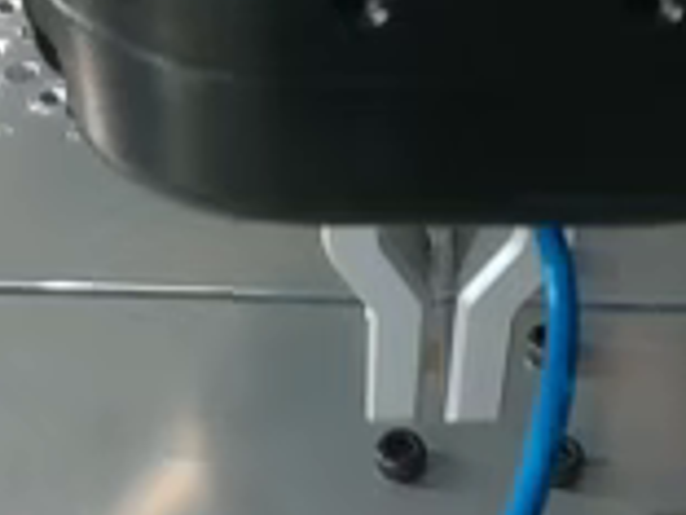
Prompt: Point 68,204 is less than 10 cm from camera, true?
Response: No.

Prompt: What distance separates point 63,393 from the camera (centimeters)? Reply in plain English.
Response: Maybe 27.4 cm.

Prompt: Distance from camera to point 138,283: does it exceed 20 cm?
Response: Yes.

Prompt: Point 310,314 farther than point 459,508 by (centimeters)? Reply in plain English.
Response: 3.8 cm behind.

Prompt: Depth reading at point 116,508 (centimeters)? Reply in plain English.
Response: Maybe 25.4 cm.

Prompt: Point 459,508 and point 116,508: distance (centimeters)? Reply in plain English.
Response: Best guess: 6.6 cm.

